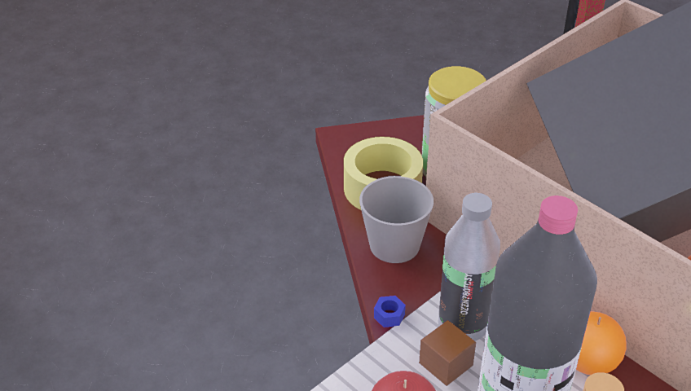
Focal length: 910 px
Question: Between the bottle at x=539, y=305 and the nut at x=389, y=317, which is nearer the lens?
Answer: the bottle

Question: Between the cup at x=395, y=208 and the block at x=446, y=353, which is nearer the lens?
Answer: the block

Question: Between the surface at x=240, y=252 and the surface at x=529, y=211, which is nearer the lens?
Answer: the surface at x=529, y=211

Question: Between the surface at x=236, y=173 and the surface at x=460, y=308, which is nearer the lens?
Answer: the surface at x=460, y=308

Question: Between the surface at x=627, y=23 and the surface at x=675, y=103, which is nearer the lens?
Answer: the surface at x=675, y=103

Question: How far away from the viewer does the surface at x=508, y=187 sit?
Answer: around 103.9 centimetres

Question: What distance is there between the bottle at x=539, y=305 and the cup at x=395, y=208?
Answer: around 41.5 centimetres

